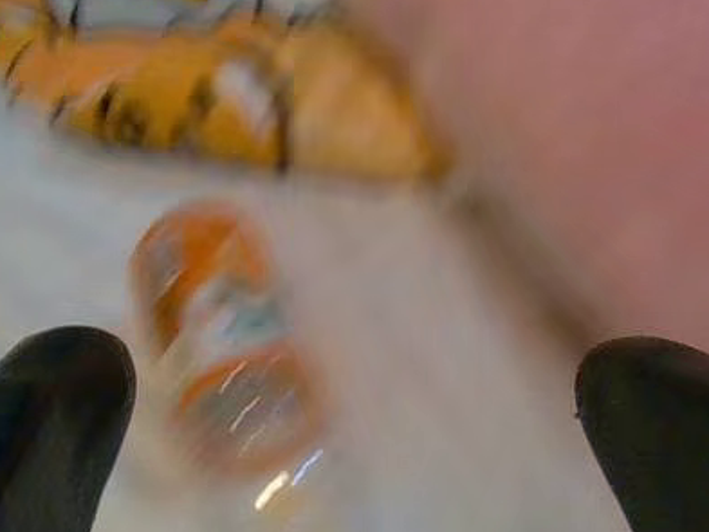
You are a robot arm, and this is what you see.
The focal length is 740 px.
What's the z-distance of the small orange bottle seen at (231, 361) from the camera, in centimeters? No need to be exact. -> 25 cm
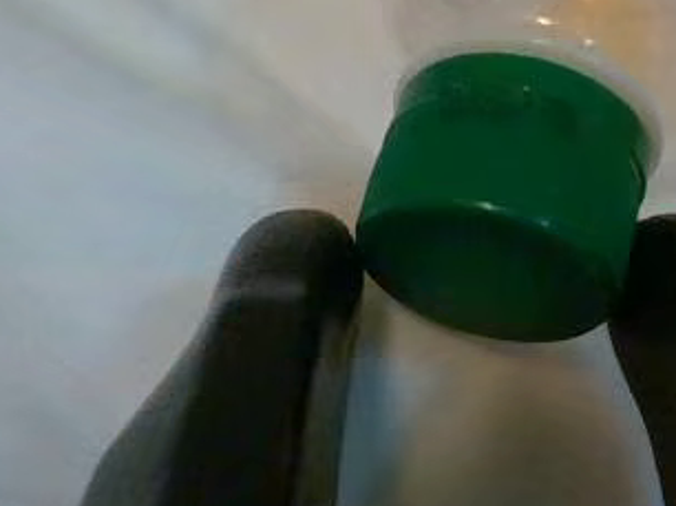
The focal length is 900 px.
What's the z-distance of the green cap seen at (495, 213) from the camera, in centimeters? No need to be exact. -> 9 cm
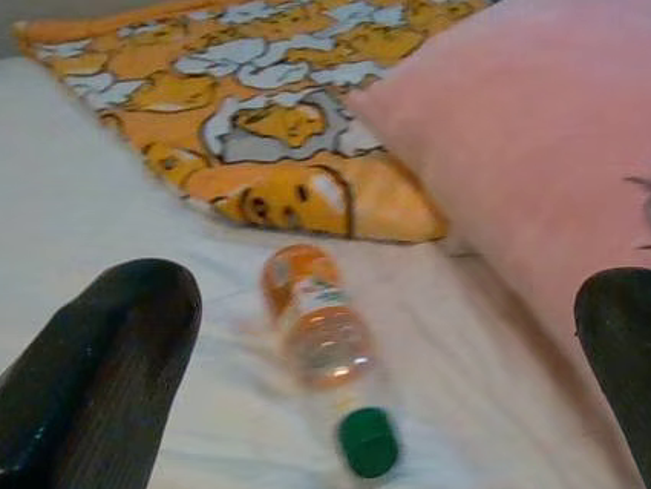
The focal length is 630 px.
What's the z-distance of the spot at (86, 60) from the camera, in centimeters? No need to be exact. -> 98 cm
